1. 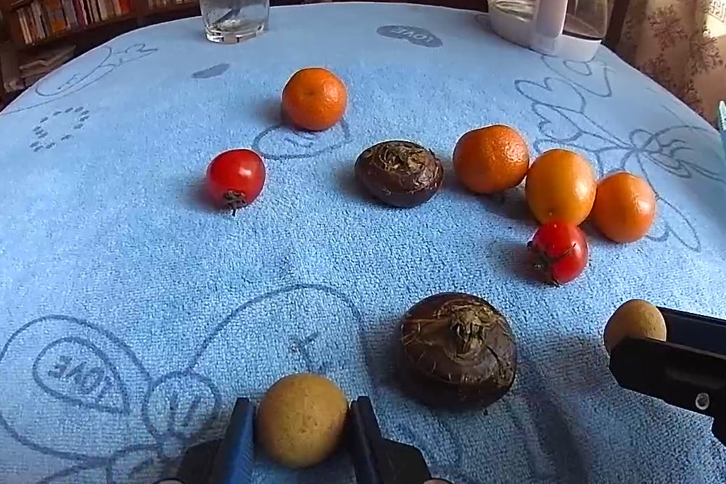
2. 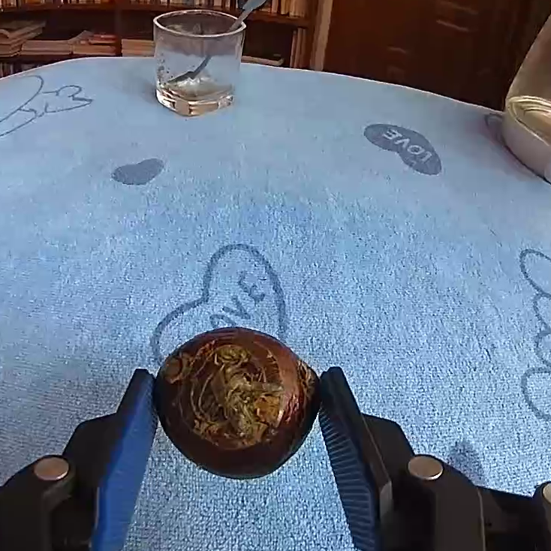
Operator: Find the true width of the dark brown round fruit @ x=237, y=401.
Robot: 4.1cm
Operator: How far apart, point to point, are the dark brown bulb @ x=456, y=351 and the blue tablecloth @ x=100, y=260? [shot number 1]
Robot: 15.5cm
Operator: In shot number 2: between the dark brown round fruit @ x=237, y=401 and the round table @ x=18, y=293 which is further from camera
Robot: the round table
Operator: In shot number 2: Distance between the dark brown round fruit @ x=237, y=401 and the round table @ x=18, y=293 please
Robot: 14.4cm
